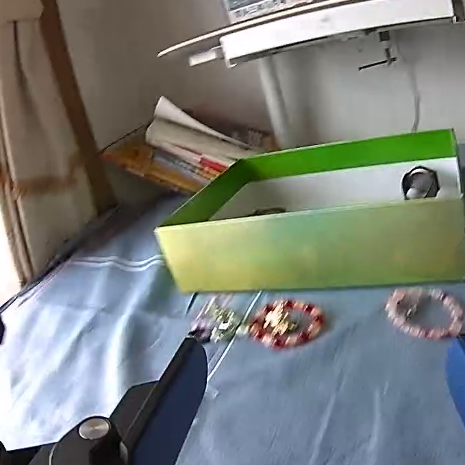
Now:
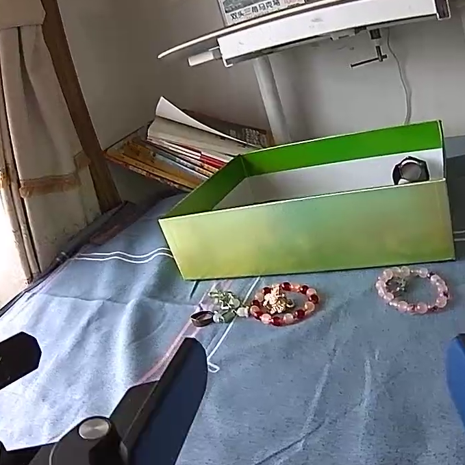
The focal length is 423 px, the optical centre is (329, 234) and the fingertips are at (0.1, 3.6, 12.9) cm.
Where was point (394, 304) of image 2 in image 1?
[405, 328]
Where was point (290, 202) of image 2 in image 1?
[294, 214]
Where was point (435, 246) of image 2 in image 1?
[448, 265]
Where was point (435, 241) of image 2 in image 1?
[447, 259]
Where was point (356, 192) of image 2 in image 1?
[364, 206]
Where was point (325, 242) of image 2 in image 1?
[331, 258]
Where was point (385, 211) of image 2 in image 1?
[395, 225]
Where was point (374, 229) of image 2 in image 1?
[383, 244]
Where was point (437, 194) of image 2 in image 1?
[451, 209]
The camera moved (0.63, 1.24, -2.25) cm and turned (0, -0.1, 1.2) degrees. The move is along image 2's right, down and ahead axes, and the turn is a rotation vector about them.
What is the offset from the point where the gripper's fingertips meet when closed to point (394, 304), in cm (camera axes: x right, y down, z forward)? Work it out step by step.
In image 1: (405, 328)
Lens distortion: too large to triangulate
Estimated depth: about 30.5 cm
Right of the camera = (x - centre x) * depth / focal length = (394 - 329) * 30.5 / 423 = 4.7 cm
Down from the camera = (y - centre y) * depth / focal length = (304 - 234) * 30.5 / 423 = 5.0 cm
Offset = (right, down, depth) - fingertips = (4.7, 5.0, 30.5) - (0.1, 3.6, 12.9) = (4.6, 1.4, 17.6) cm
Between the fingers? no
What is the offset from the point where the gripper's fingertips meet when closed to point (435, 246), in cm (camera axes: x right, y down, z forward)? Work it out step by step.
In image 1: (448, 265)
Lens distortion: small
Without the rotation = (448, 265) rotated by (0, 0.1, -1.2) degrees = (449, 263)
Shift in y = 263 - 246 = 17 px
Pixels from centre = 263 - 234 = 29 px
Depth = (focal length * move down - pixels from centre * move ahead) / shift = (423 * 1.24 - 29 * (-2.25)) / 17 = (524.52 - (-65.25)) / 17 = 589.77 / 17 = 34.7 cm
Right of the camera: about 8.9 cm
Down from the camera: about 1.0 cm
Offset = (right, down, depth) - fingertips = (8.9, 1.0, 34.7) - (0.1, 3.6, 12.9) = (8.8, -2.6, 21.8) cm
Between the fingers? no
